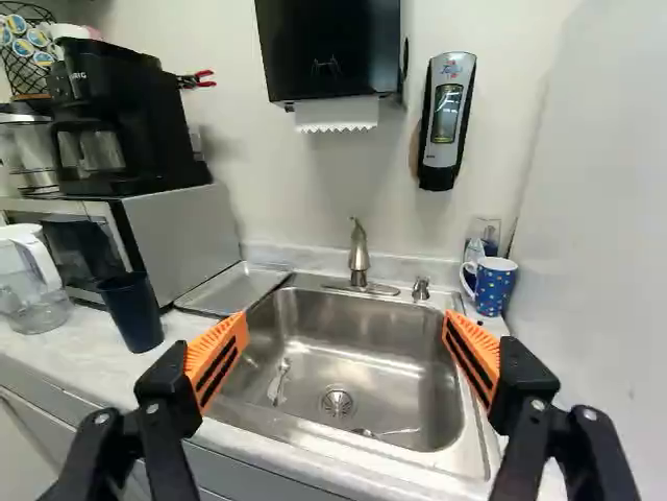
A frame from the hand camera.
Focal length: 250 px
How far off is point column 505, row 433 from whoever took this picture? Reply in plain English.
The distance between the camera and point column 505, row 433 comes out to 11.3 cm.

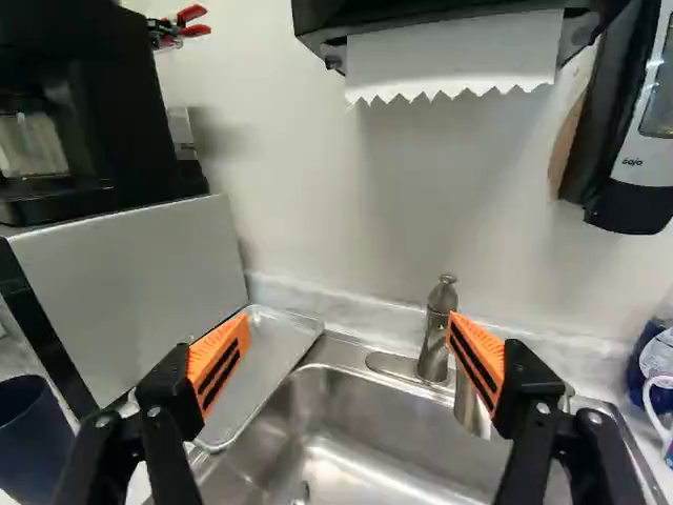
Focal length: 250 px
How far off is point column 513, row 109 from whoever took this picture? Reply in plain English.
The distance between the camera and point column 513, row 109 comes out to 36.8 cm.

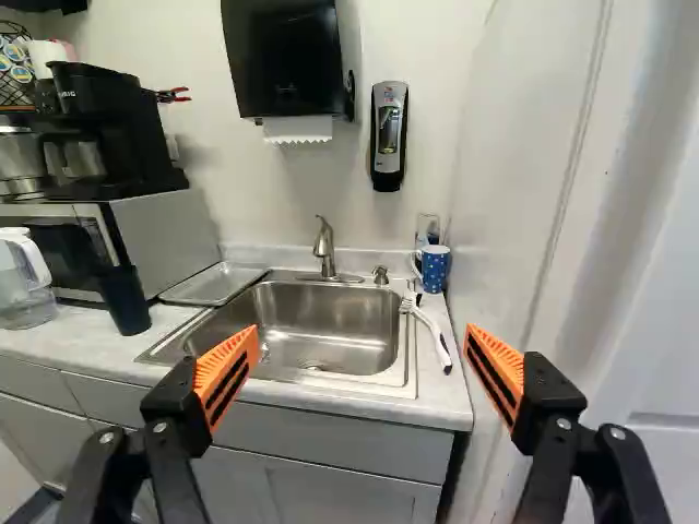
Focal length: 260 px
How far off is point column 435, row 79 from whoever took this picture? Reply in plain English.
The distance between the camera and point column 435, row 79 comes out to 73.4 cm.

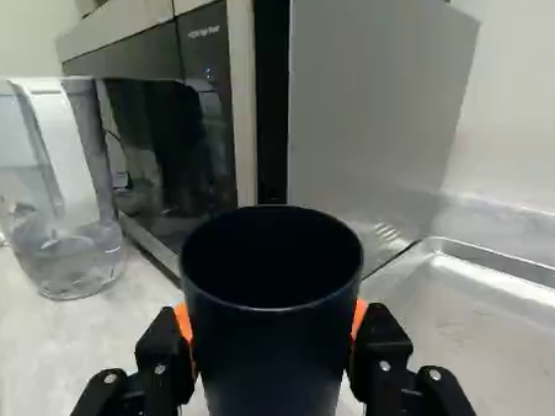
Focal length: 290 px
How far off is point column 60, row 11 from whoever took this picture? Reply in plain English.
The distance between the camera and point column 60, row 11 comes out to 57.0 cm.

